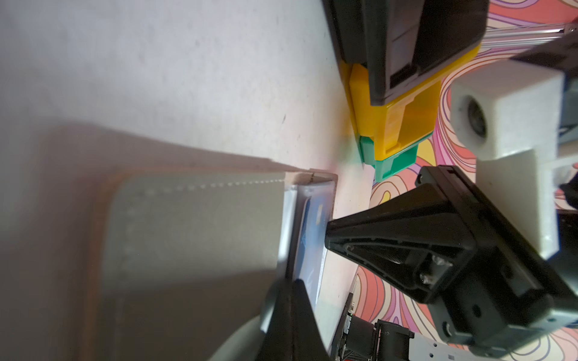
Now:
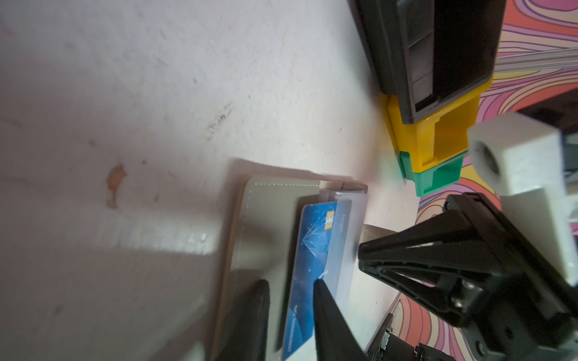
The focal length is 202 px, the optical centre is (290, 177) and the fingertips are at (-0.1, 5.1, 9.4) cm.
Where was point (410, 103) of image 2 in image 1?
[385, 74]
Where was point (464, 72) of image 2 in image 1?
[450, 33]
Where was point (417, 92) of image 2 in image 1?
[394, 58]
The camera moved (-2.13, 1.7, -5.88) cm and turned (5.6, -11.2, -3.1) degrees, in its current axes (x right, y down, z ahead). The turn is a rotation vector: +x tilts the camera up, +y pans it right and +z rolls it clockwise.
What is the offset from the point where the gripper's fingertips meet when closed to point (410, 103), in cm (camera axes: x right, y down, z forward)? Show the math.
Match in image 1: (385, 74)
Lens distortion: small
With the camera's turn undone = (385, 74) rotated by (-5.6, 11.2, 3.1) degrees = (438, 94)
Disparity in x = 438 - 410 = 28 px
Pixels from centre = 438 - 290 = 148 px
Depth = (focal length · move right - pixels from centre · move ahead) / disparity = (202 · (-2.13) - 148 · (-5.88)) / 28 = (-430.26 - (-870.24)) / 28 = 439.98 / 28 = 15.7 cm
Right of the camera ≈ 9.3 cm
Down from the camera ≈ -5.4 cm
Offset = (right, down, depth) - fingertips = (9.3, -5.4, 15.7) - (-0.1, 5.1, 9.4) = (9.4, -10.5, 6.3) cm
Would closing now pinch that exact spot? no
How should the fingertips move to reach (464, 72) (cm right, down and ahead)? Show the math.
Match in image 1: (450, 33)
Lens distortion: small
With the camera's turn undone = (450, 33) rotated by (-5.6, 11.2, 3.1) degrees = (521, 47)
Disparity in x = 521 - 464 = 57 px
Pixels from centre = 521 - 290 = 231 px
Depth = (focal length · move right - pixels from centre · move ahead) / disparity = (202 · (-2.13) - 231 · (-5.88)) / 57 = (-430.26 - (-1358.28)) / 57 = 928.02 / 57 = 16.3 cm
Right of the camera ≈ 14.1 cm
Down from the camera ≈ -8.0 cm
Offset = (right, down, depth) - fingertips = (14.1, -8.0, 16.3) - (-0.1, 5.1, 9.4) = (14.2, -13.1, 6.9) cm
Would closing now pinch that exact spot? no
